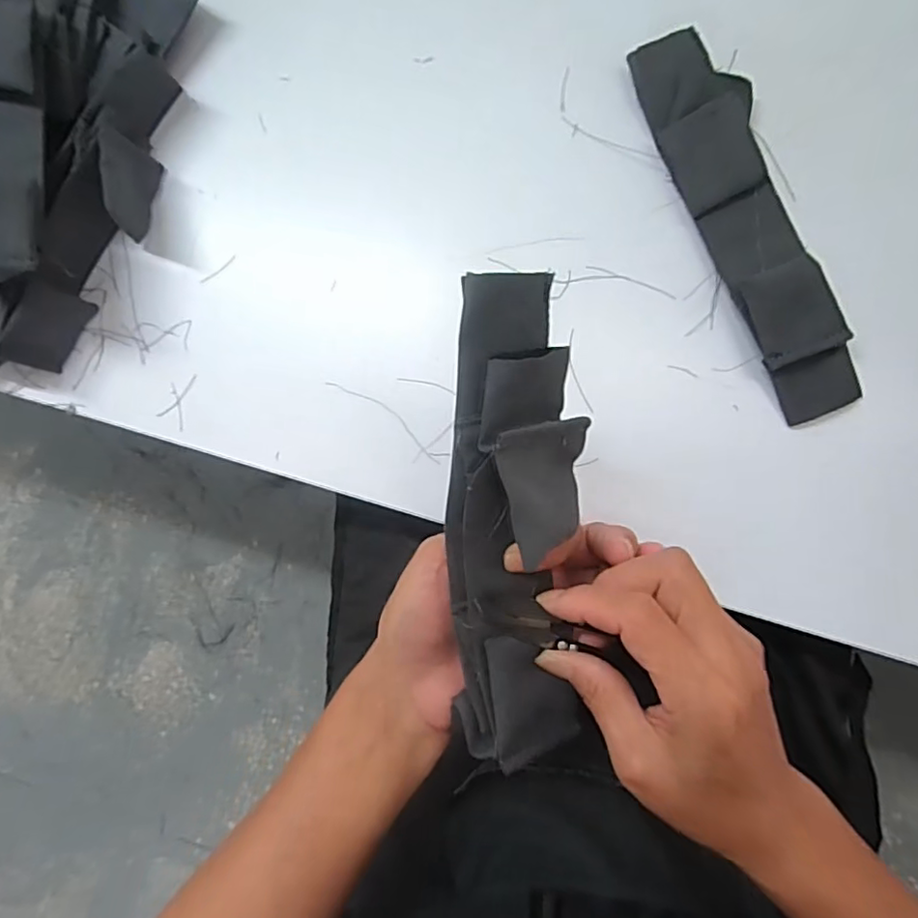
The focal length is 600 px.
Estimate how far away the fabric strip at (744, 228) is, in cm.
33.6
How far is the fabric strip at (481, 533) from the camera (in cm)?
23.3
